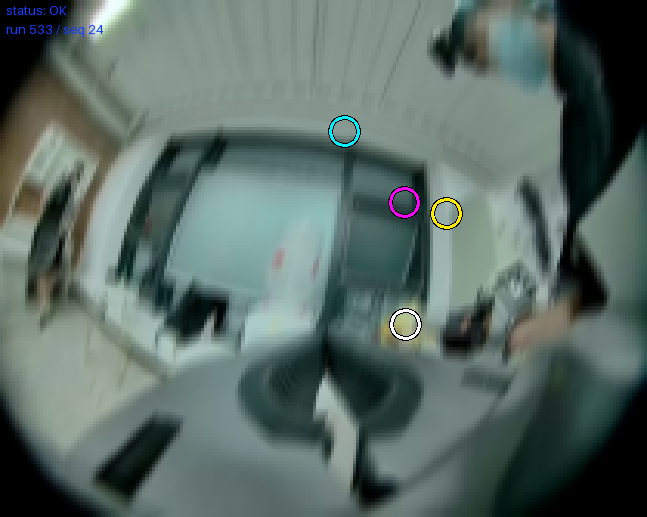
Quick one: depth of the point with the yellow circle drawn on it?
1.3 meters.
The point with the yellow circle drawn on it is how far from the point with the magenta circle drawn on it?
0.6 meters.
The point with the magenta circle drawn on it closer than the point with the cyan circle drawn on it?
No.
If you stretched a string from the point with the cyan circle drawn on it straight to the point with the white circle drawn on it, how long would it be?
2.1 meters.
